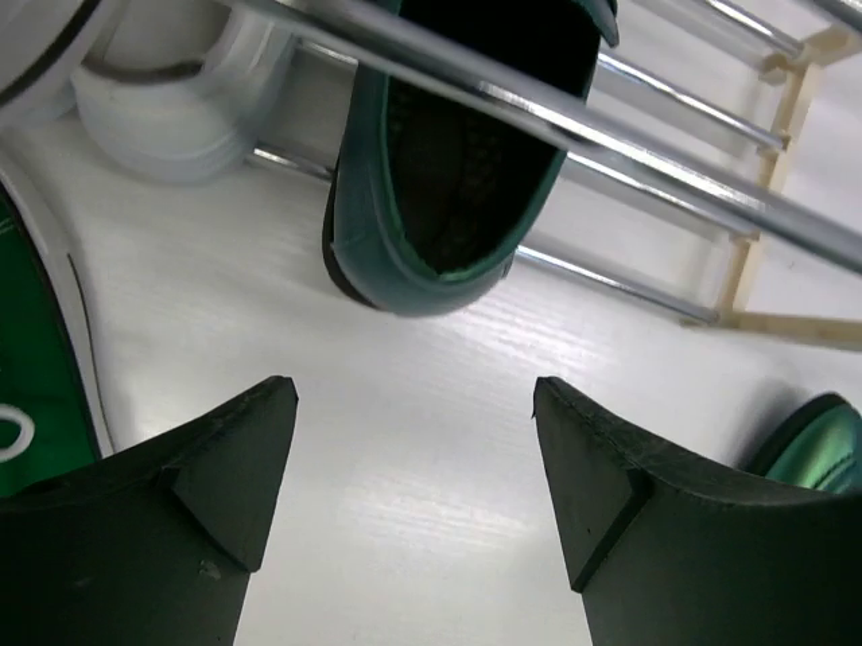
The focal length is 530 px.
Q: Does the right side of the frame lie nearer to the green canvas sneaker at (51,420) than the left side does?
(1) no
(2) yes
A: 1
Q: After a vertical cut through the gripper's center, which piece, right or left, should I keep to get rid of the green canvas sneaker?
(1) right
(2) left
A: 1
